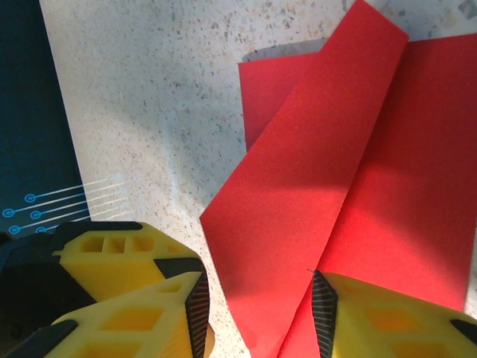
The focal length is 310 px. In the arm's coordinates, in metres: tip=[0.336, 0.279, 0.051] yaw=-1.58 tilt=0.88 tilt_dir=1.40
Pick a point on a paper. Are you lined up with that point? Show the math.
Paper: pixel (268, 222)
Spot straight below the gripper: (345, 238)
Error right in the picture ≈ -0.023 m
Error up in the picture ≈ 0.005 m
Picture right, in the arm's axes = (cos(yaw), sin(yaw)) = (cos(-1.58), sin(-1.58)) = (-0.009, -1.000)
Picture up, in the arm's axes = (-sin(yaw), cos(yaw)) = (1.000, -0.009)
Move = error right · picture right + error up · picture up = -0.023 · (-0.009, -1.000) + 0.005 · (1.000, -0.009) = (0.005, 0.023) m
New position = tip + move = (0.336, 0.279) + (0.005, 0.023) = (0.341, 0.302) m
Distance to move = √(0.005² + 0.023²) = 0.024 m
Lined up (within 0.02 m)? 0.024 ≥ 0.02, so no
